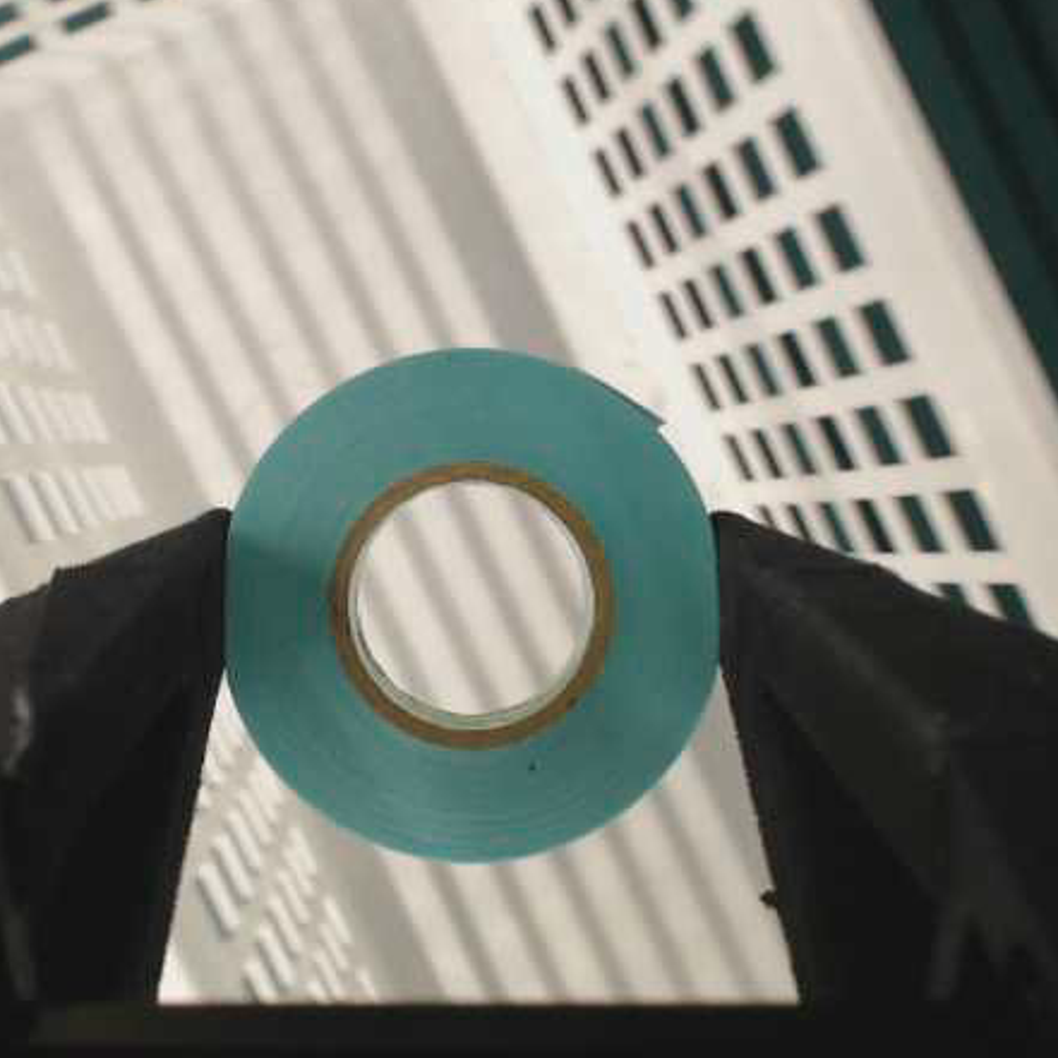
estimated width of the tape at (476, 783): 46 mm.
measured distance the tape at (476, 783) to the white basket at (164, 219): 195 mm.
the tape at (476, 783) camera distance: 157 mm.
